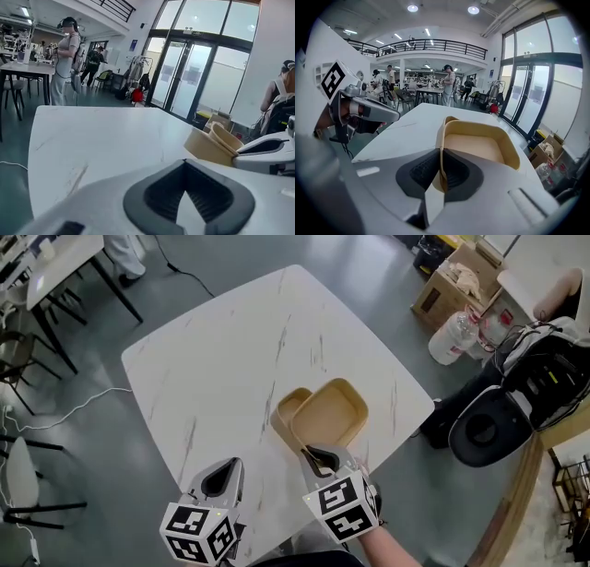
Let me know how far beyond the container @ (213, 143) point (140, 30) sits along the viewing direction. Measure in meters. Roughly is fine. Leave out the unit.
3.4
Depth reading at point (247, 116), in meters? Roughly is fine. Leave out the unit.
1.8
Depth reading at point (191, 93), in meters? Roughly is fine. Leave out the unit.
2.8
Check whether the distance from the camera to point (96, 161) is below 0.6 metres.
Yes.
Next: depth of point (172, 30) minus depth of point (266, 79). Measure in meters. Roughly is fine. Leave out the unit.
1.6
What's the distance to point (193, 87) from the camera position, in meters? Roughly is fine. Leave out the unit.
2.8
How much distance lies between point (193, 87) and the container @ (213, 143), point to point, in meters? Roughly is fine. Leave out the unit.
3.0
